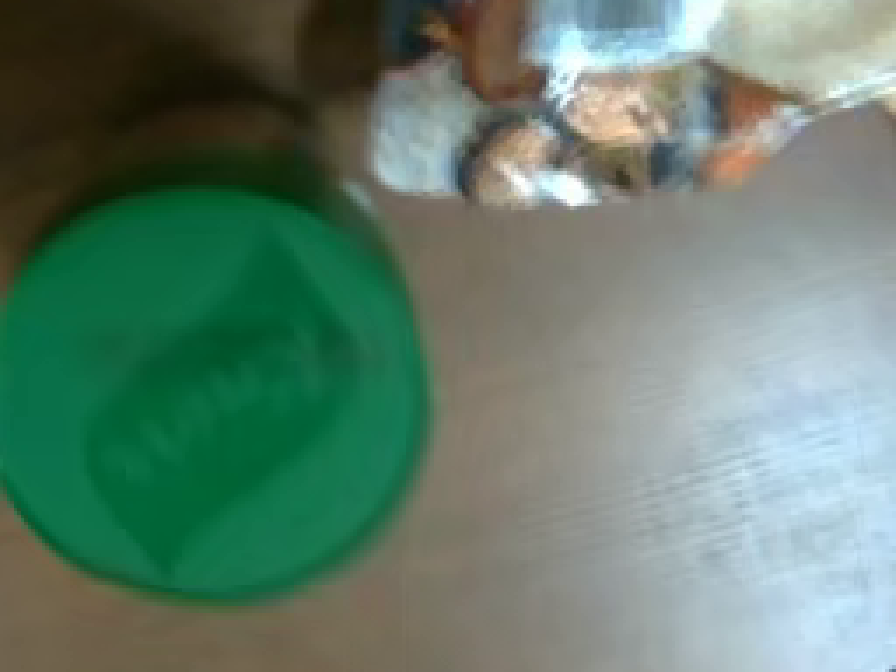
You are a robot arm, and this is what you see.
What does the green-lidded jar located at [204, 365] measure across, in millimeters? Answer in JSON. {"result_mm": 66}
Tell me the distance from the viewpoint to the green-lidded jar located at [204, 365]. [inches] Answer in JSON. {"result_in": 6}
